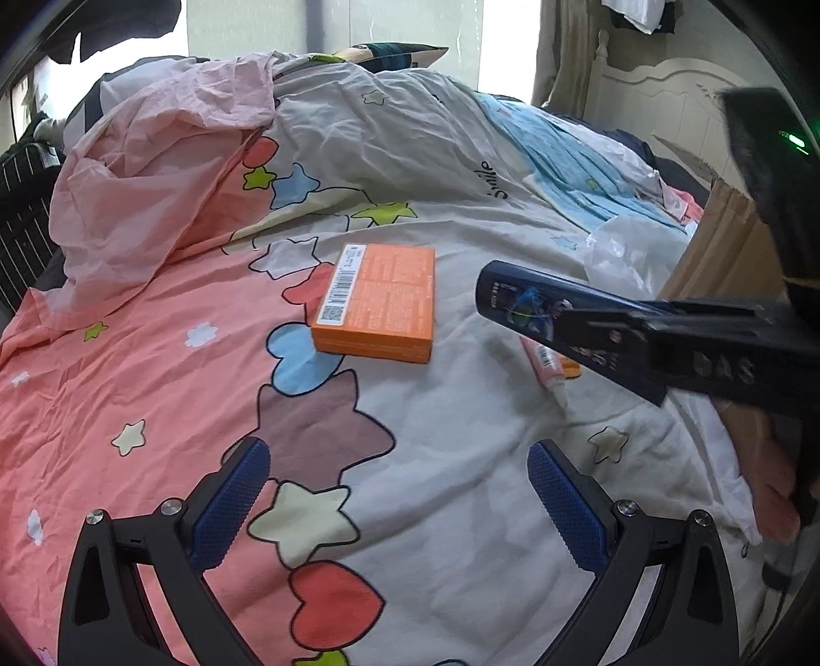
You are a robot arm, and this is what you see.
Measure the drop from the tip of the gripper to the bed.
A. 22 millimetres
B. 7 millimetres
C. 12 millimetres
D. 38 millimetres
D. 38 millimetres
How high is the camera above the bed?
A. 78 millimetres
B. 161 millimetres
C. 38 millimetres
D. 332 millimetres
B. 161 millimetres
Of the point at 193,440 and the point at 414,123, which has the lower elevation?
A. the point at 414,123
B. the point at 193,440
B. the point at 193,440
